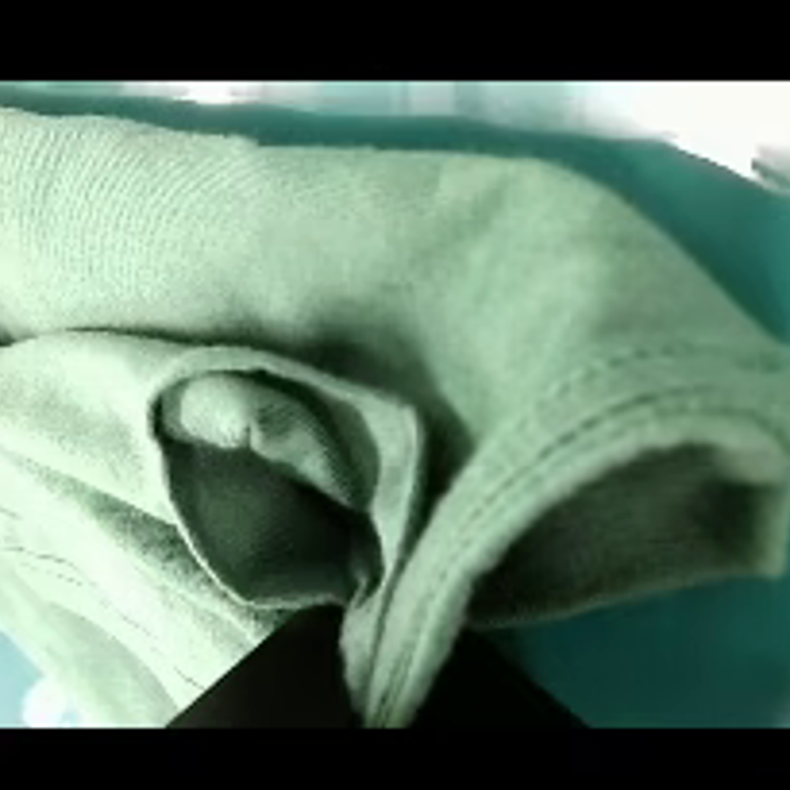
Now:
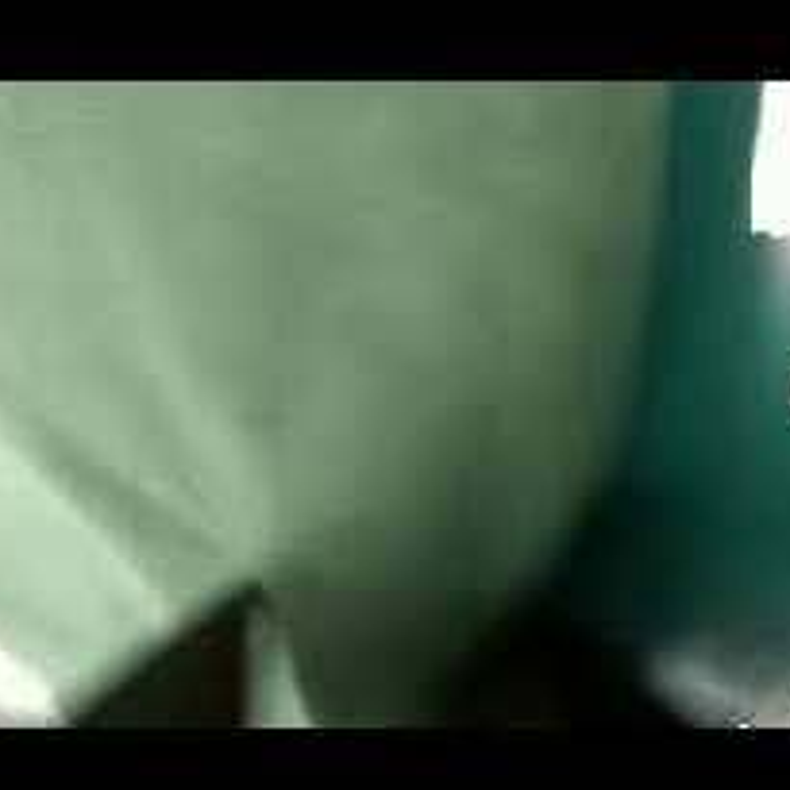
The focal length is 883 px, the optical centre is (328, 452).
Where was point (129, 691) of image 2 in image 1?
on the gripper
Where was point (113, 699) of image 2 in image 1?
on the gripper
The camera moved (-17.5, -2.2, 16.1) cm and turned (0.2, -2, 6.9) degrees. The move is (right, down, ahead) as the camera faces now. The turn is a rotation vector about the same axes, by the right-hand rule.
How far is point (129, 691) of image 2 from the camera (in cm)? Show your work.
Same point in image 1: it moves with the camera, so can't triangulate
Estimated depth ~ 11.4 cm
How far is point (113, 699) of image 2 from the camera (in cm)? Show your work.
Same point in image 1: it moves with the camera, so can't triangulate
Estimated depth ~ 11.5 cm
